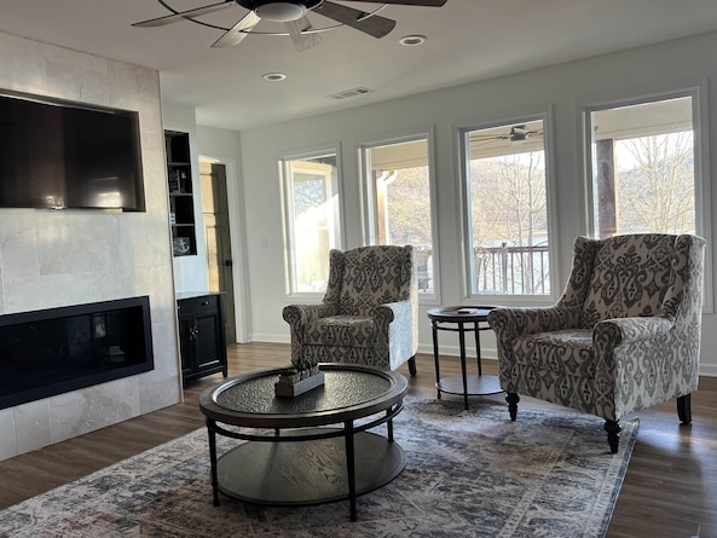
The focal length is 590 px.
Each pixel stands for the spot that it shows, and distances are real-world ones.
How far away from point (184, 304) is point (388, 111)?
263 centimetres

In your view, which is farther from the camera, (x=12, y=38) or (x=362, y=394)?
(x=12, y=38)

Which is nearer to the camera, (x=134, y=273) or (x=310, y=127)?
(x=134, y=273)

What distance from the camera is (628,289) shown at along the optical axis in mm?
3401

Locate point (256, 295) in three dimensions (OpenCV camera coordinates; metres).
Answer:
(-1.17, 0.31, 6.75)

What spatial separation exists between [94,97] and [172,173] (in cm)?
146

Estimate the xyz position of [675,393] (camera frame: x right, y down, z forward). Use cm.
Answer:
(167, 66, 312)

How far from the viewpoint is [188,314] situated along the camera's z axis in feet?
15.1

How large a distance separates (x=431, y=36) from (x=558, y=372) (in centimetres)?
224

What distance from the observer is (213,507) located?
247 cm

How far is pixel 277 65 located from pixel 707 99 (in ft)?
10.0

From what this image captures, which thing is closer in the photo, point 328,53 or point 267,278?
point 328,53

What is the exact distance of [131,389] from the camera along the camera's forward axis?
155 inches

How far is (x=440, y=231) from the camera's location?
17.6 ft

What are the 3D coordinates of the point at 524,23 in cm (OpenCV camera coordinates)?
(103, -152, 364)

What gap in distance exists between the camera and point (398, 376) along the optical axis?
2.79 metres

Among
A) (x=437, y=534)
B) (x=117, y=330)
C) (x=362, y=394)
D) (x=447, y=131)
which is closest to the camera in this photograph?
(x=437, y=534)

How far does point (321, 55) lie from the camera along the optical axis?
13.4 feet

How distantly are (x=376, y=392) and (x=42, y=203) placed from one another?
2.33 metres

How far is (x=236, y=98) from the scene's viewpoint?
16.9ft

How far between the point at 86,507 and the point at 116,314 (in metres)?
1.63

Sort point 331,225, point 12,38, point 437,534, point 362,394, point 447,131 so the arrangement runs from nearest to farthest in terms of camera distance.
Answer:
point 437,534 → point 362,394 → point 12,38 → point 447,131 → point 331,225

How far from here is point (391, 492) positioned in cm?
254
